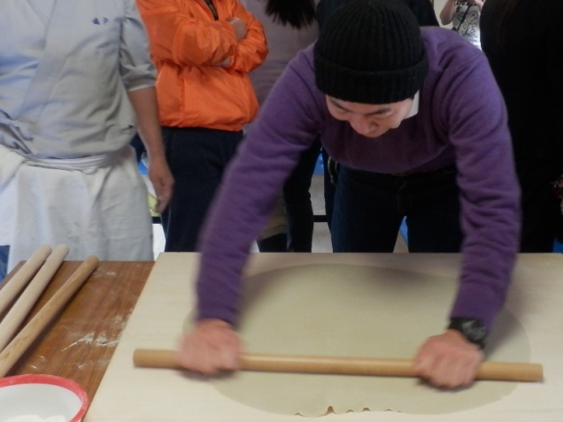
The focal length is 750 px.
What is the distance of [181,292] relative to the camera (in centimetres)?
126

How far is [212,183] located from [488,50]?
86cm

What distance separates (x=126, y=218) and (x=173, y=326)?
25.7 inches

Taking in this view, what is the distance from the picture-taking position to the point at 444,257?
1.40 metres

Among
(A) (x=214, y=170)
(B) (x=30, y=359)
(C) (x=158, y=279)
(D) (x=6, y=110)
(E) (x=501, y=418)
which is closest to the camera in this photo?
(E) (x=501, y=418)

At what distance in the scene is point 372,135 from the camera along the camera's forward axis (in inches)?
41.9

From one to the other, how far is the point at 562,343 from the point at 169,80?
1290 millimetres

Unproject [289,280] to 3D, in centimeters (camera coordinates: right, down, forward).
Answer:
(1, 12, 129)

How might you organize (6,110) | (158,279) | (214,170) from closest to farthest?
(158,279) < (6,110) < (214,170)

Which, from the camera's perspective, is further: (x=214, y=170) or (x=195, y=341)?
(x=214, y=170)

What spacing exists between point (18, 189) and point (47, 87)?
22 centimetres

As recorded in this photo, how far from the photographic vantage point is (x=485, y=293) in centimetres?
102

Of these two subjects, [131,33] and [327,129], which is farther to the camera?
[131,33]

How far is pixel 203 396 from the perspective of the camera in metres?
0.96

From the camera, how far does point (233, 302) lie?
108 cm

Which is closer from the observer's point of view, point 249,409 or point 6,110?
point 249,409

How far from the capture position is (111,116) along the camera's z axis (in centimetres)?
169

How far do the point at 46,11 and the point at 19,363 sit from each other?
78 centimetres

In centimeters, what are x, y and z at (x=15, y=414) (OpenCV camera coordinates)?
(-32, 24, 94)

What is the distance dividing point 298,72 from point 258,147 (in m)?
0.13

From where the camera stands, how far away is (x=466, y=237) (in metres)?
1.08

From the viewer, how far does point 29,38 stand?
5.06 ft

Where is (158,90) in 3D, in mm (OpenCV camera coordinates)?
(-316, -314, 2015)
